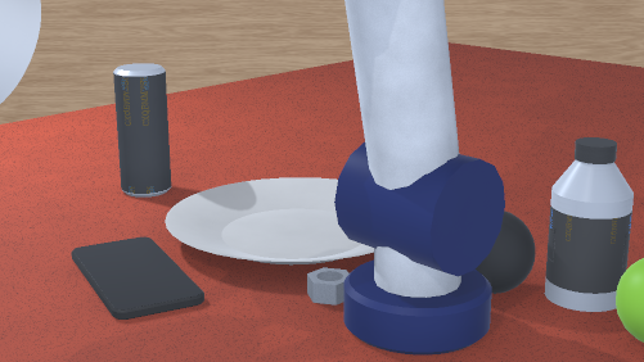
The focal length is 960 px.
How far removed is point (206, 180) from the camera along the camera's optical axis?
106.5cm

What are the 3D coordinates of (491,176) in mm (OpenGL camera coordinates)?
(116, 3, -662)

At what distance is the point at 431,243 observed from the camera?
0.63 m

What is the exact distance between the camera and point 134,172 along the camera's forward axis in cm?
99.5

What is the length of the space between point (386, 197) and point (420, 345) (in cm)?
10.5

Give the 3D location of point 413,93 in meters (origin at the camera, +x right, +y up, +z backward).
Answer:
(0.058, 0.056, -0.616)

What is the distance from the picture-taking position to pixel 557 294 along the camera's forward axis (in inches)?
29.20

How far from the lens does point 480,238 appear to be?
0.67 metres

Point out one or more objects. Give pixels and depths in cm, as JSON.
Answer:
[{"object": "bottle", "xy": [589, 229], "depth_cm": 71.3}, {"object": "nut", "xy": [327, 285], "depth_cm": 74.0}]

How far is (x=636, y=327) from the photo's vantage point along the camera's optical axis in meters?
0.66

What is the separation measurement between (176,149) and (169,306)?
1.590ft

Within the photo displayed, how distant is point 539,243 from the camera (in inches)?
34.35

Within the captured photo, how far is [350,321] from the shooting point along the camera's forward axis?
2.256 feet
